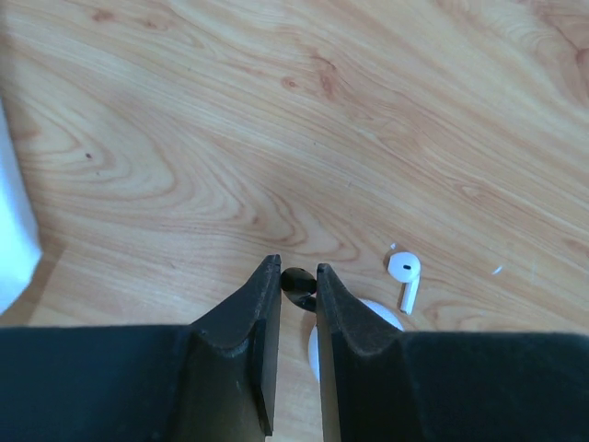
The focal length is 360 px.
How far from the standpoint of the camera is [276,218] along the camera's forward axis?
0.185 metres

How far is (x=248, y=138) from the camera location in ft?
0.603

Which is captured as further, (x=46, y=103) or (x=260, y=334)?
(x=46, y=103)

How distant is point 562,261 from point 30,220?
0.281 m

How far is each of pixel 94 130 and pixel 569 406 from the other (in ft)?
0.651

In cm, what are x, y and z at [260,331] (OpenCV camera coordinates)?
(-0.8, 2.3, 7.8)

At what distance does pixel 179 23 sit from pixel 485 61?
0.558 ft

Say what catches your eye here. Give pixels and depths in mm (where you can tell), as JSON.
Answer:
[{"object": "white earbud", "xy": [405, 271], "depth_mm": 184}, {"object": "small black earbud", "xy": [299, 281], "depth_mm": 151}, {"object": "round white case", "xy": [379, 312]}]

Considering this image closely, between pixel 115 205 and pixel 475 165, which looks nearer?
pixel 115 205

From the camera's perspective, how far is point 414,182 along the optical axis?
0.644 feet

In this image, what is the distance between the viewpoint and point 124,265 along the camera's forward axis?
6.83 inches

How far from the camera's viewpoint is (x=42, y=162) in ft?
0.556

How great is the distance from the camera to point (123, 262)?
0.174 m

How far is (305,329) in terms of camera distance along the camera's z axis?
18.5 cm

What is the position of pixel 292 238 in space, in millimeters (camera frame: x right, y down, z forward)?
(-4, 8, 186)

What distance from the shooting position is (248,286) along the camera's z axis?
111 mm

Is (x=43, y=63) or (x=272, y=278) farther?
(x=43, y=63)

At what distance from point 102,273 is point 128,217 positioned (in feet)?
0.096
